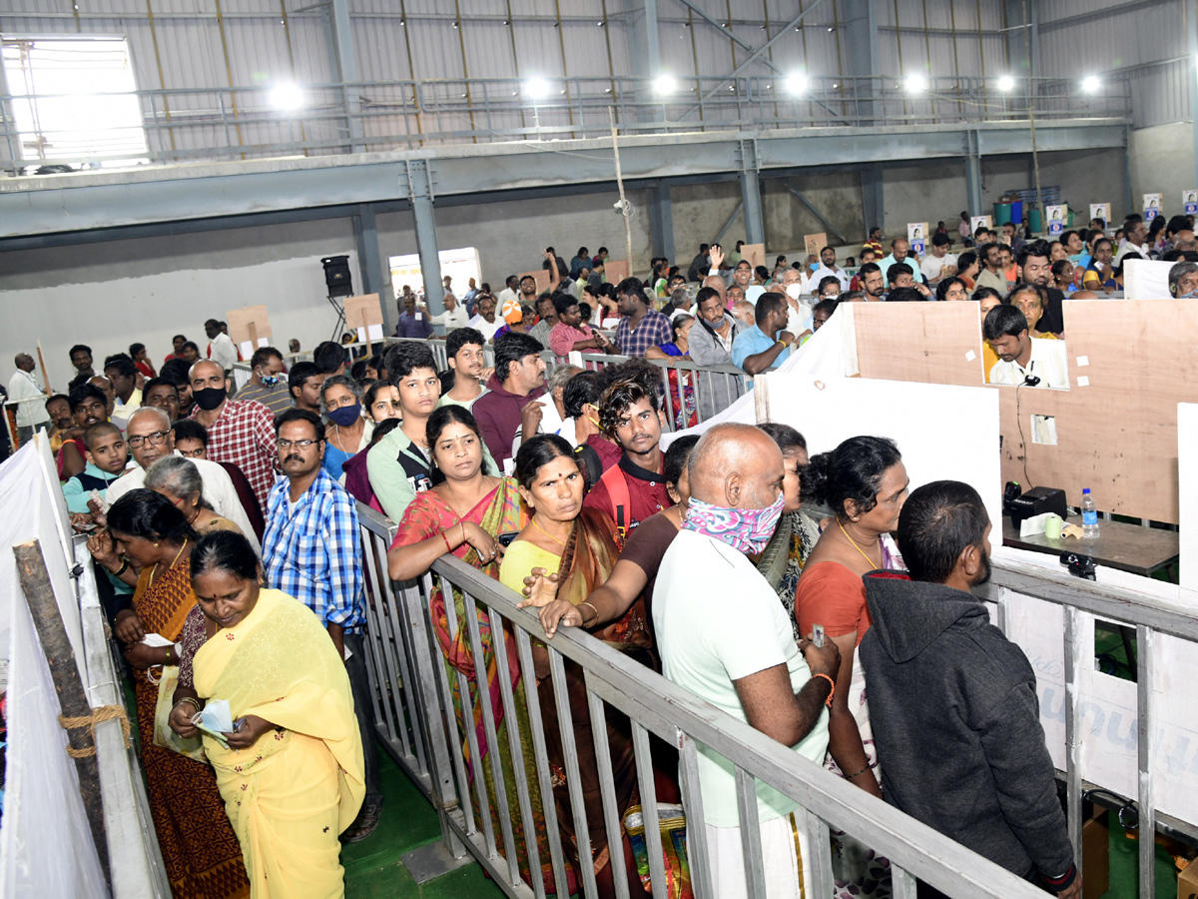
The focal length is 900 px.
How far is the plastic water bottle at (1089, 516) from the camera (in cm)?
426.2
